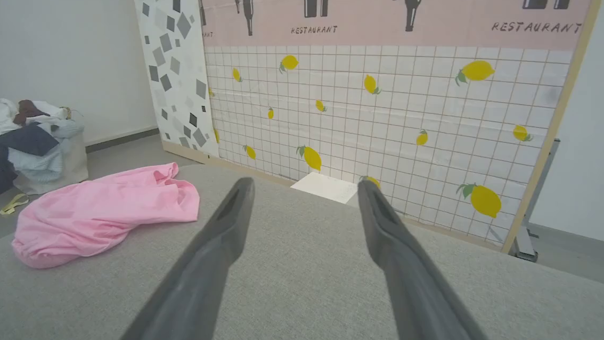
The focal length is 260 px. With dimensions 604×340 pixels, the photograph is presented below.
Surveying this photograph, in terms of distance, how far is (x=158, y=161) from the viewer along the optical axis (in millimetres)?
1578

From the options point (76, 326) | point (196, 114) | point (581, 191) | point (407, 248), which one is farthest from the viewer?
point (196, 114)

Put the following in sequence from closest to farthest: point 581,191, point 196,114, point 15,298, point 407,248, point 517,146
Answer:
point 407,248 → point 15,298 → point 517,146 → point 581,191 → point 196,114

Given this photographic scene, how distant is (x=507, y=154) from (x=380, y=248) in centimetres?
80.6

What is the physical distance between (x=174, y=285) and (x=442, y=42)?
2.717ft

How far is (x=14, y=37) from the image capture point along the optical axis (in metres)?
1.26

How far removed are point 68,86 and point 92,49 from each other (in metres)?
0.28

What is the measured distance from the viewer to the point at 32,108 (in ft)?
3.85

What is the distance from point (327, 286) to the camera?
0.29 meters

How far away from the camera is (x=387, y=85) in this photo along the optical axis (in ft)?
2.63

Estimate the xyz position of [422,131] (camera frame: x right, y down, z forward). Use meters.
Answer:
(0.362, -0.116, 0.794)

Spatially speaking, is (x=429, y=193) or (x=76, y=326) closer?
(x=76, y=326)

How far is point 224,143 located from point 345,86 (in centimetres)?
72.7

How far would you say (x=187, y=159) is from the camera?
1591mm

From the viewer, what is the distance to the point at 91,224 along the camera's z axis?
13.21 inches

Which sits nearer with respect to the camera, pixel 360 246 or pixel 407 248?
pixel 407 248

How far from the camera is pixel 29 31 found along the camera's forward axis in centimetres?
130.4

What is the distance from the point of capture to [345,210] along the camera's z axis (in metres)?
0.44

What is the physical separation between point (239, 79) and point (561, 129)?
1112mm

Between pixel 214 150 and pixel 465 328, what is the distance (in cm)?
145.1

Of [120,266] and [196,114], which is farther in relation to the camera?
[196,114]

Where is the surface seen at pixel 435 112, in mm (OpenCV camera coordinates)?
(385, -166, 756)

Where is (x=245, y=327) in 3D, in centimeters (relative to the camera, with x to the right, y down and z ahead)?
(-5.2, 14.7, 24.8)
